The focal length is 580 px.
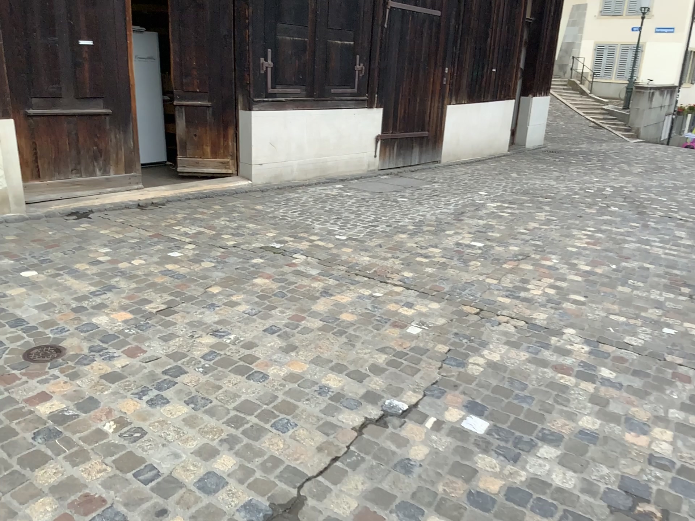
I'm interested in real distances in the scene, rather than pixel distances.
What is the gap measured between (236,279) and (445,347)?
1.48 metres

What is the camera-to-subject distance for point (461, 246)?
4.78m

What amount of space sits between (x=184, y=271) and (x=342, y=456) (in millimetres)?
2106

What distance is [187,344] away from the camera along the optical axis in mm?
2895

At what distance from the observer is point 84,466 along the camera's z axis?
202 cm

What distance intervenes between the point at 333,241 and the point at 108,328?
2.13 meters

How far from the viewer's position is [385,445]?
7.31ft

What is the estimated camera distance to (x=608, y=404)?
2555 millimetres

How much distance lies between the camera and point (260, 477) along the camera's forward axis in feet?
6.64

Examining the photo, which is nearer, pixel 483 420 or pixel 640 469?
pixel 640 469

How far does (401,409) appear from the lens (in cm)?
245

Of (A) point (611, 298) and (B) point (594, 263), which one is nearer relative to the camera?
(A) point (611, 298)

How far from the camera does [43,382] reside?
2.49 m

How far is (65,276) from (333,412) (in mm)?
2147

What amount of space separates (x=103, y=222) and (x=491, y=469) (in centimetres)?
388

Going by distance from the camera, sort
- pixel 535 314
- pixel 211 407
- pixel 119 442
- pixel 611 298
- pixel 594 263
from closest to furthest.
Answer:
pixel 119 442 → pixel 211 407 → pixel 535 314 → pixel 611 298 → pixel 594 263

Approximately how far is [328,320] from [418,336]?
1.67ft

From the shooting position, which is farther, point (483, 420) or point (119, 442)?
point (483, 420)

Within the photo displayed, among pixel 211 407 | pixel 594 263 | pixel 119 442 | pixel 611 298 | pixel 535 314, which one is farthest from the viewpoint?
pixel 594 263

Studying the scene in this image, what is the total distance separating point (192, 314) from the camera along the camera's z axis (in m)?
3.23

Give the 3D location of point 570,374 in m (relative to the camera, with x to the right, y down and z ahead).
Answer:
(1.09, 0.54, 2.79)

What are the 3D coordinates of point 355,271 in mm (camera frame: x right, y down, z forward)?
(97, 74, 4070)

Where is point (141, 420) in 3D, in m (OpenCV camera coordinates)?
(-0.79, 0.63, 2.29)
